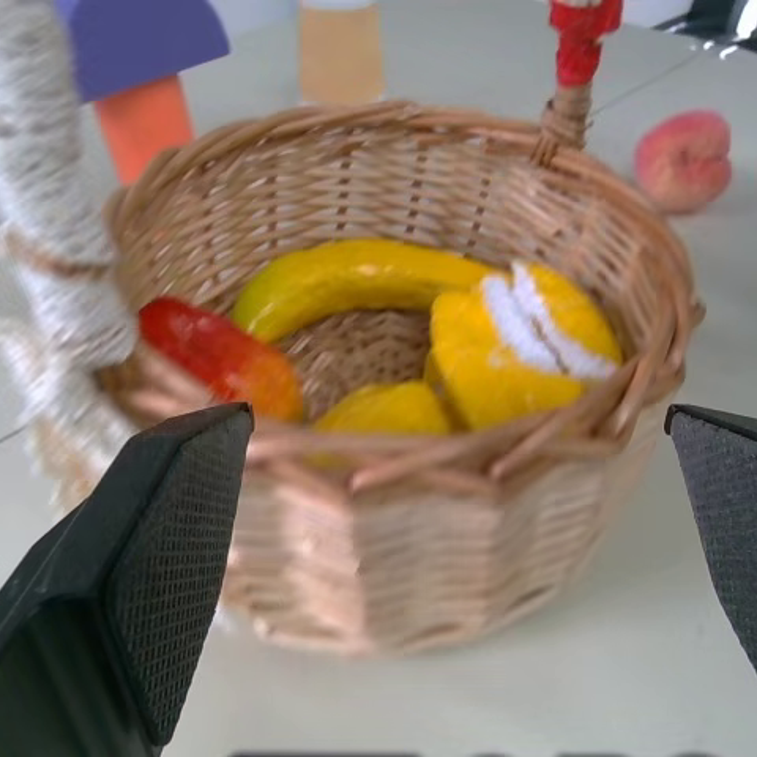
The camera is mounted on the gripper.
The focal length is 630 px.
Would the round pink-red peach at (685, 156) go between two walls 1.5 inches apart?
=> No.
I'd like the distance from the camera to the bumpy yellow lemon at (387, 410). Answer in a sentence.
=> The bumpy yellow lemon at (387, 410) has a depth from the camera of 8.6 inches.
